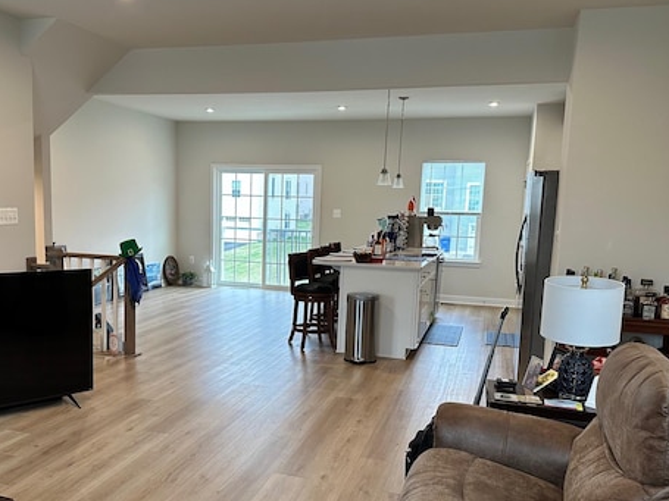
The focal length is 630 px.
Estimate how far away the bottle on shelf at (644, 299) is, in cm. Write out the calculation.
Opposite edges: (646, 278), (646, 319)
True span ~ 27.8 cm
Span in the image = 319 - 278 = 41 px
Depth = focal length * true span / span in the image = 630 * 27.8 / 41 = 427.2 cm
